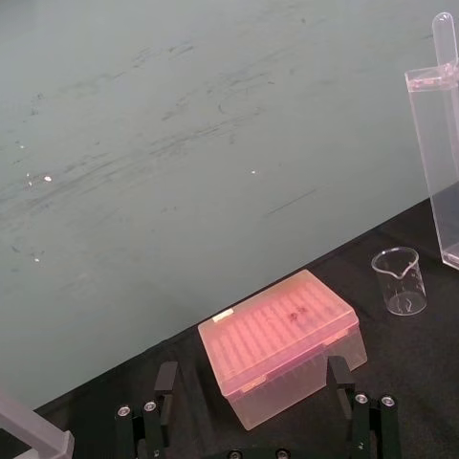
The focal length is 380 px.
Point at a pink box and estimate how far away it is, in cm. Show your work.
Location: (280, 339)
Edge pixels: (217, 381), (353, 309)
Size in the image = √((353 − 217)² + (381 − 309)²) = 154 px
True size ≈ 12.0 cm
Depth = focal length × true size / size in the image = 380 × 12.0 / 154 = 29.6 cm
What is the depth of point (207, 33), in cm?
58.9
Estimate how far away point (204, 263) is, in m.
0.708
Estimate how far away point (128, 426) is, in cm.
14.6
